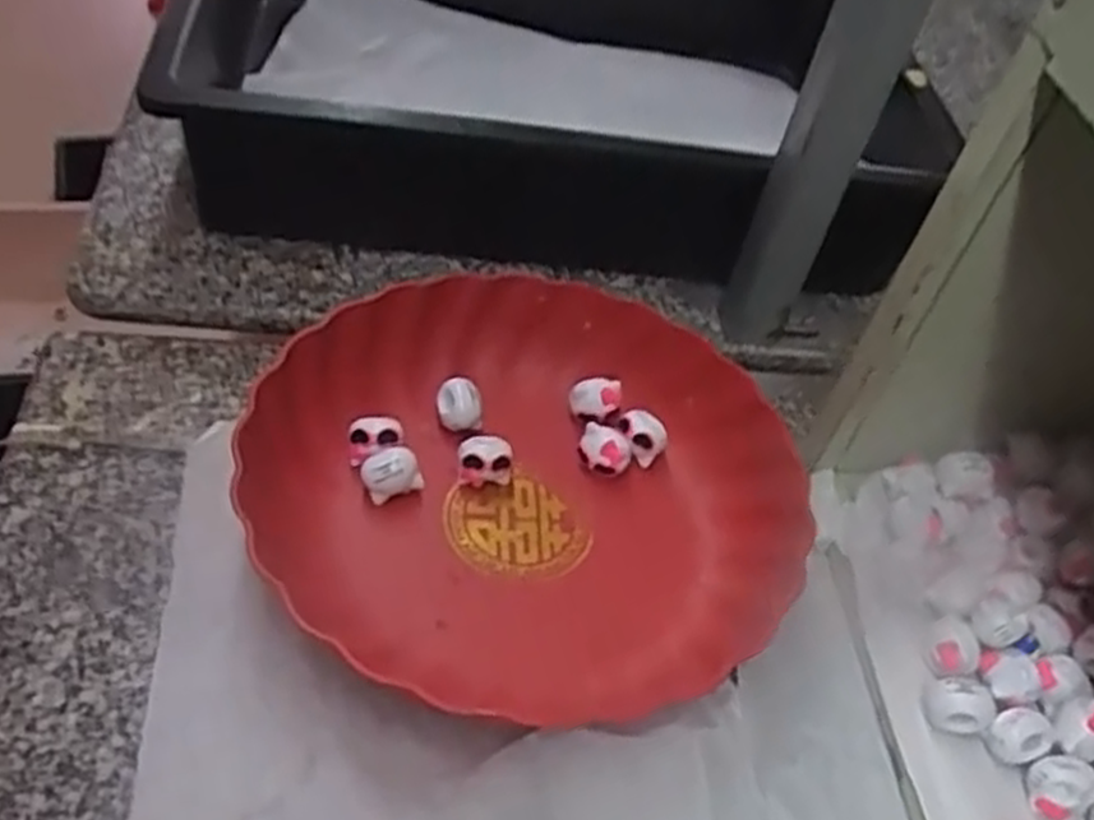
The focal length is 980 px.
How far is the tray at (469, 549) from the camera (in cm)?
45.1
